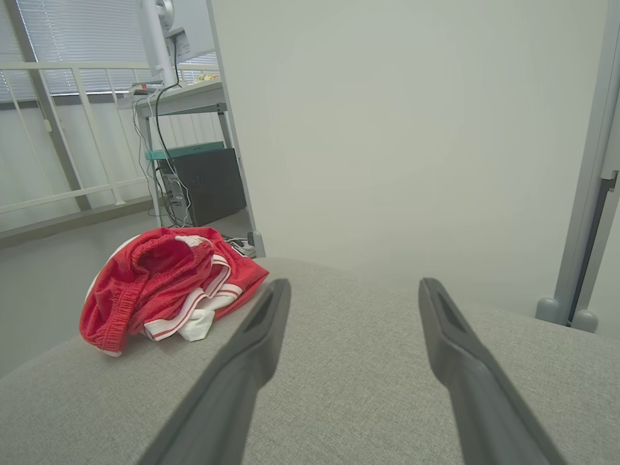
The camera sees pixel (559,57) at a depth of 48 centimeters.
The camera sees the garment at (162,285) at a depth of 41 centimeters.
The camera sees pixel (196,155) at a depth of 223 centimeters.
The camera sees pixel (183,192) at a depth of 219 centimeters.
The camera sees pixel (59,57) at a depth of 210 centimeters.
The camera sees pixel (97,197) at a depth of 269 centimeters.
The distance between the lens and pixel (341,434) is 24 centimeters.
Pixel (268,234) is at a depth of 121 centimeters.
